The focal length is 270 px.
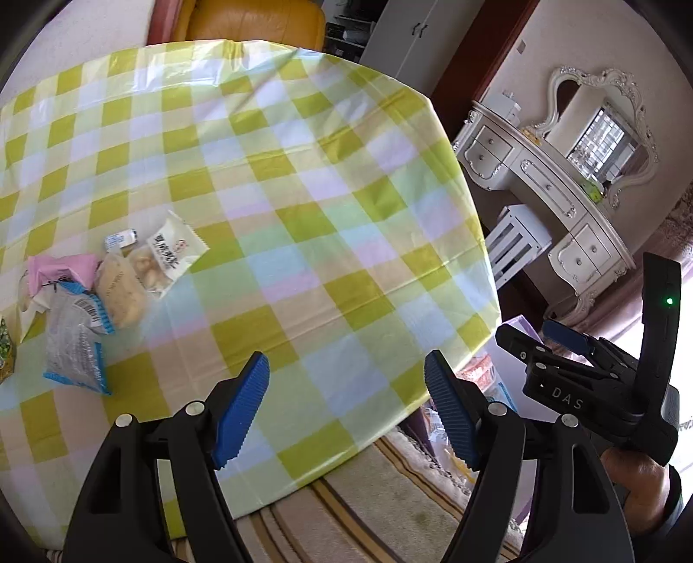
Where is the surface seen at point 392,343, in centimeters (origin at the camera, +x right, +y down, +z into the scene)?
(4.2, 5.2, 24.6)

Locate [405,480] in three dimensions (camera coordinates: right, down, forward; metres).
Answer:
(0.043, 0.144, 0.161)

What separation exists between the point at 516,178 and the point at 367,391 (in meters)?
1.605

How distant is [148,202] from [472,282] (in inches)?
16.55

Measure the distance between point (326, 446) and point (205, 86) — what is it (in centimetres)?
55.9

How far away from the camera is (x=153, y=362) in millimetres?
160

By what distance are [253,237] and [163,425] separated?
0.727ft

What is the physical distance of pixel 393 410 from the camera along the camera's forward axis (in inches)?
8.20

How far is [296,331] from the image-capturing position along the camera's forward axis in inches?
8.69

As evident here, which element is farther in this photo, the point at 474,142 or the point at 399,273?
the point at 474,142

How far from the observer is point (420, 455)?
199 mm

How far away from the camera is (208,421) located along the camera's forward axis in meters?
0.068

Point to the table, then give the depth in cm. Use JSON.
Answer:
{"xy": [303, 194], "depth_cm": 32.0}

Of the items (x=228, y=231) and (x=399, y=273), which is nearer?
(x=228, y=231)

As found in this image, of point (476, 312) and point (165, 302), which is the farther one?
point (476, 312)

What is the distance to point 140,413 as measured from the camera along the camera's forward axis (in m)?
0.134

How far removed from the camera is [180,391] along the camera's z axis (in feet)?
0.518

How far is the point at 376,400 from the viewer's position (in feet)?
0.684
